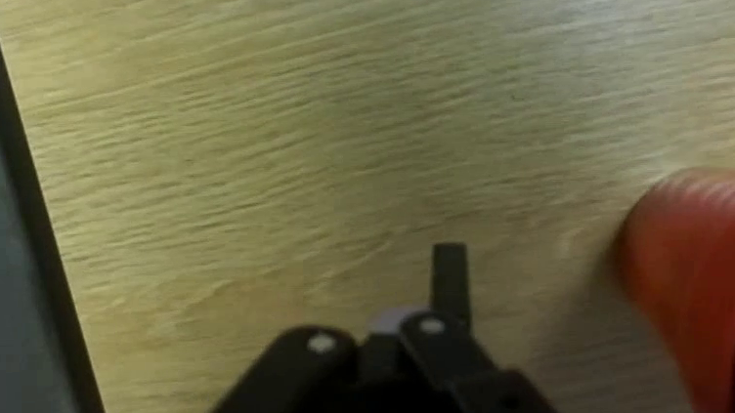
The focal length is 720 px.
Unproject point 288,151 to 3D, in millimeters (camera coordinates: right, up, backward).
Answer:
(-25, 17, -233)

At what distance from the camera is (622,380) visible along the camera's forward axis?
0.231 m

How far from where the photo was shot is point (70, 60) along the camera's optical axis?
9.25 inches

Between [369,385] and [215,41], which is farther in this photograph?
[215,41]

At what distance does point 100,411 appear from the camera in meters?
0.251

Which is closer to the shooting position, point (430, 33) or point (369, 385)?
point (369, 385)

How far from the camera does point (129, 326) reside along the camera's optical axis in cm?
24.1

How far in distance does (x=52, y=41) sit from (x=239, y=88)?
5.9cm

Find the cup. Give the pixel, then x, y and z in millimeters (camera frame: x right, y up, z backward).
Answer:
[708, 251], at (74, -10, -150)

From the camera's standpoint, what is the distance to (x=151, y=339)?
241mm

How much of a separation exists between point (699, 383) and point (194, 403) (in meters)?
0.162

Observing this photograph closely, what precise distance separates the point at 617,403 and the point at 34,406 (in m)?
0.196

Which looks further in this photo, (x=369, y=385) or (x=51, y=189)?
(x=51, y=189)

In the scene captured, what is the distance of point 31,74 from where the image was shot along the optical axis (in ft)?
0.775

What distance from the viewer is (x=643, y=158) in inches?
8.86

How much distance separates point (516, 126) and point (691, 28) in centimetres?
6.3

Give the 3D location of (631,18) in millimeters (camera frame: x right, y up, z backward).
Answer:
(84, 60, -221)

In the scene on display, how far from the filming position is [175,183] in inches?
9.29
